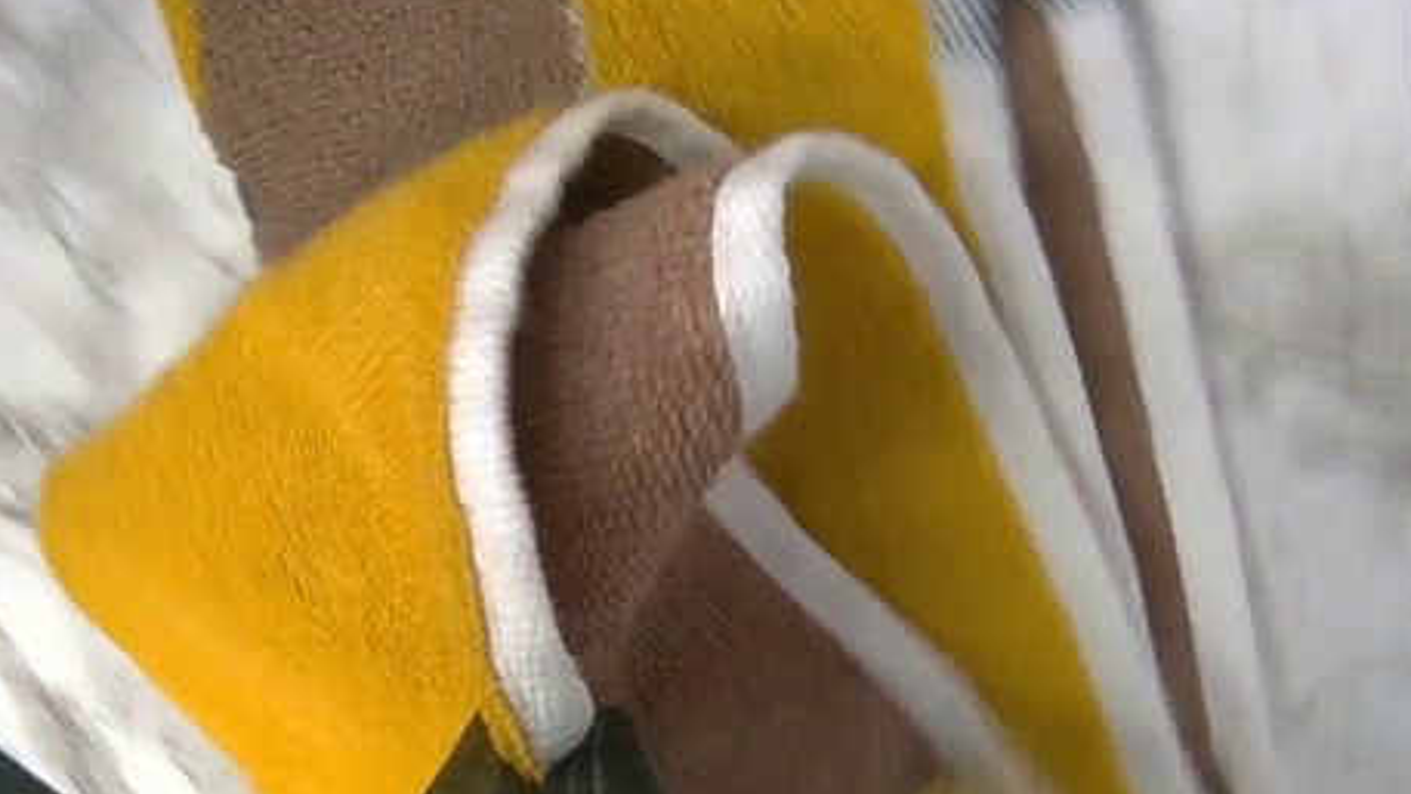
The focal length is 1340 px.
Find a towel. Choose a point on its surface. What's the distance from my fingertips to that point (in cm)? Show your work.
Where the fingertips would meet: pixel (556, 728), depth ≈ 14.9 cm
Towel: pixel (686, 421), depth ≈ 12.4 cm
Ahead = object depth - fingertip depth = 12.4 - 14.9 = -2.5 cm
Right of the fingertips ≈ 1.3 cm
Down from the fingertips ≈ -3.1 cm
Total distance = √(ahead² + right² + down²) = √((-2.5)² + 1.3² + (-3.1)²) = 4.2 cm
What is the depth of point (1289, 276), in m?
0.134
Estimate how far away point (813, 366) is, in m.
0.156
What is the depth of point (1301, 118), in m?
0.128
